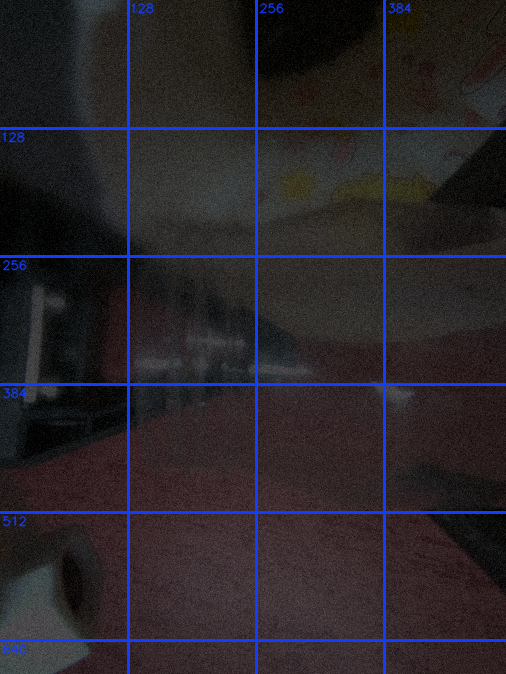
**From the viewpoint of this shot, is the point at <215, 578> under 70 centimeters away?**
Yes

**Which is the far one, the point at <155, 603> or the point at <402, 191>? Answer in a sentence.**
Of the point at <155, 603> and the point at <402, 191>, the more remote from the camera is the point at <155, 603>.

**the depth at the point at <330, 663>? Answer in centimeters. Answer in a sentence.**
The camera is separated from the point at <330, 663> by 31.7 centimeters.

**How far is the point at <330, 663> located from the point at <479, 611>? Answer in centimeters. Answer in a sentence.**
Taking depth into account, the point at <330, 663> and the point at <479, 611> are 18.6 centimeters apart.

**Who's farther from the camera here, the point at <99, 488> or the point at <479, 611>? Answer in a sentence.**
Seen from the camera, of the point at <99, 488> and the point at <479, 611> the further one is the point at <99, 488>.

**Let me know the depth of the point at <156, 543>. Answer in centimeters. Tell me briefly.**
The point at <156, 543> sits 40.4 centimeters from the camera.

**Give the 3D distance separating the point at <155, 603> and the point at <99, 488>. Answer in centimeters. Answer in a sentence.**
The 3D distance between the point at <155, 603> and the point at <99, 488> comes to 18.8 centimeters.

